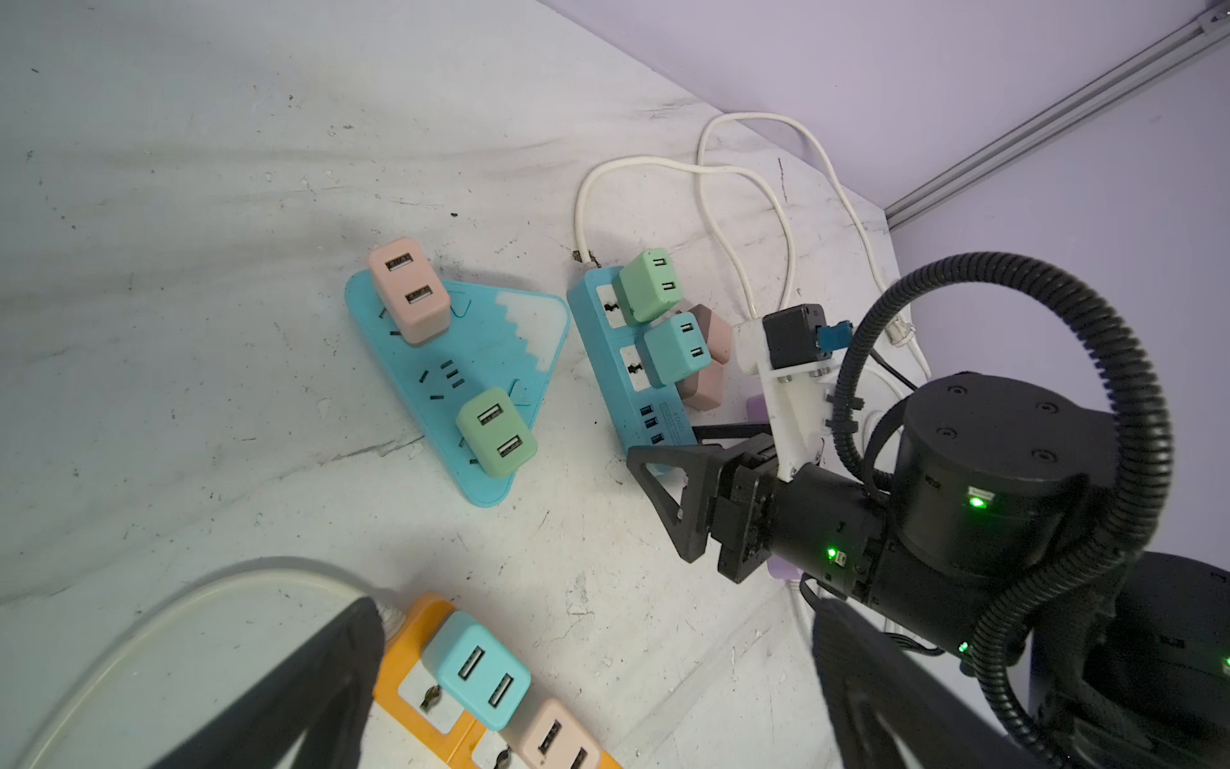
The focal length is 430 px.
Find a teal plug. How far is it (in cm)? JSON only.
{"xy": [476, 668], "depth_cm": 18.8}
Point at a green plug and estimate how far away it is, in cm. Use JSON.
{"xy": [495, 433], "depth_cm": 21.8}
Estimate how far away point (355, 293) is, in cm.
24.9
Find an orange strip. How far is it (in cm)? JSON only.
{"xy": [399, 671], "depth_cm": 20.9}
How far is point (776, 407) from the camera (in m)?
0.254
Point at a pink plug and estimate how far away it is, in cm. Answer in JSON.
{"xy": [409, 289], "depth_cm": 21.6}
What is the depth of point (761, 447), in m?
0.267
